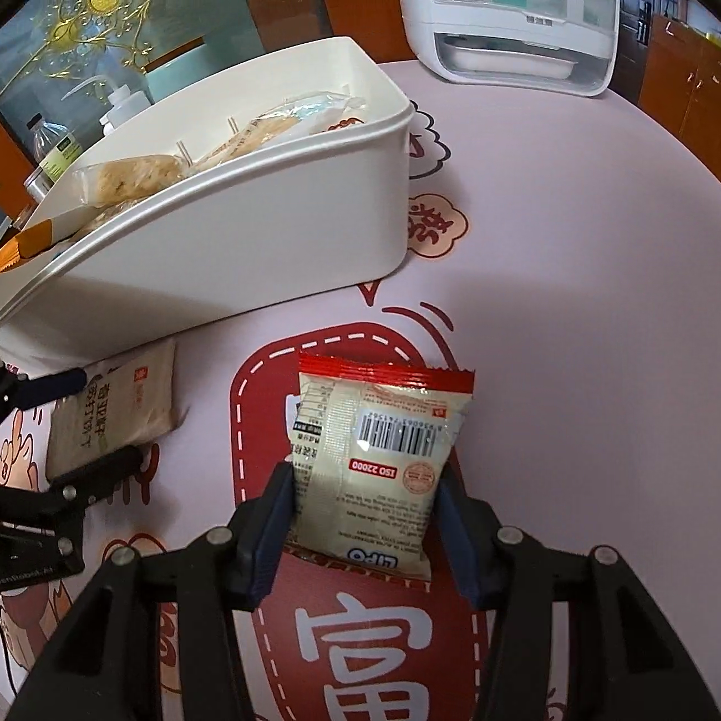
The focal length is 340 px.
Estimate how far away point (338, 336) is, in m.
0.16
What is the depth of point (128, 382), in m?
0.16
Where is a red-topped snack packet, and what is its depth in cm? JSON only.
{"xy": [379, 461], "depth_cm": 11.3}
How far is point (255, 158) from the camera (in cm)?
8.7
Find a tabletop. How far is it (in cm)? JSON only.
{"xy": [612, 289], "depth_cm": 14.5}
